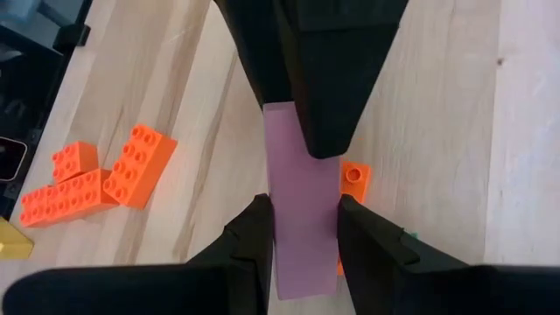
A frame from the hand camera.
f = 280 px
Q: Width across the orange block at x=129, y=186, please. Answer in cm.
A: 4 centimetres
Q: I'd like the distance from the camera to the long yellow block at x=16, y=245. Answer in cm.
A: 26 centimetres
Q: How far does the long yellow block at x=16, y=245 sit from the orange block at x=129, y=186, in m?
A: 0.14 metres
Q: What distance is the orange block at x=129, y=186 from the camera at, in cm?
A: 22 centimetres
